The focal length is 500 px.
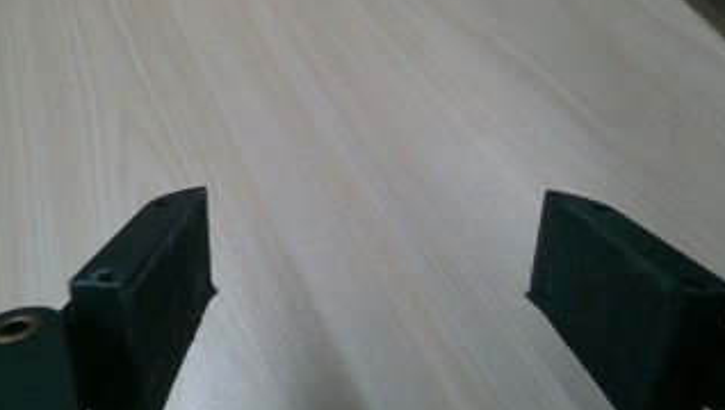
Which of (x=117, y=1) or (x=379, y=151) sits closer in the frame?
(x=379, y=151)

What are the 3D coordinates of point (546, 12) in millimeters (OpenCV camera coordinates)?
(81, -86, 222)

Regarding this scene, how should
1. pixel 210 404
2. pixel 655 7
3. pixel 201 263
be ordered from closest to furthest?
pixel 201 263 → pixel 210 404 → pixel 655 7

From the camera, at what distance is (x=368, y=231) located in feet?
0.540

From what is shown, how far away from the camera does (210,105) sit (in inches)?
7.85

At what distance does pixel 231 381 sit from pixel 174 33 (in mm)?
168

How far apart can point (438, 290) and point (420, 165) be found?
0.048 meters

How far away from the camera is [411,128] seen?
7.39 inches

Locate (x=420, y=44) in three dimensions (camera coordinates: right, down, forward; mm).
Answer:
(25, -70, 214)

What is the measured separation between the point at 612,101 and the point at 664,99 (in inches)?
0.74

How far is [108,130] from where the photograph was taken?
19.4cm

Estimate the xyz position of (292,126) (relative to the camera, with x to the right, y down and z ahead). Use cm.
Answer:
(-2.8, -3.1, 19.1)

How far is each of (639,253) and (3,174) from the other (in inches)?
8.36

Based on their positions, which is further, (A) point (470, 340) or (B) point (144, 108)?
(B) point (144, 108)

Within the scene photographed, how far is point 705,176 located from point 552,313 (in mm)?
109

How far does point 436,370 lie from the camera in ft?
0.458

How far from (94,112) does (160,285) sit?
0.160 meters

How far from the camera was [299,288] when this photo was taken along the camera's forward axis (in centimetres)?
15.4

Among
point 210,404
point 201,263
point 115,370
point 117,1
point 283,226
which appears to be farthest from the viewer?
point 117,1

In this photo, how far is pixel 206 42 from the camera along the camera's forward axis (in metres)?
0.222

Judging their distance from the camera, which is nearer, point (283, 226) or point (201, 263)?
point (201, 263)

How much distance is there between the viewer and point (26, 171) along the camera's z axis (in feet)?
0.603

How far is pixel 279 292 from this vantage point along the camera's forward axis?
153 mm
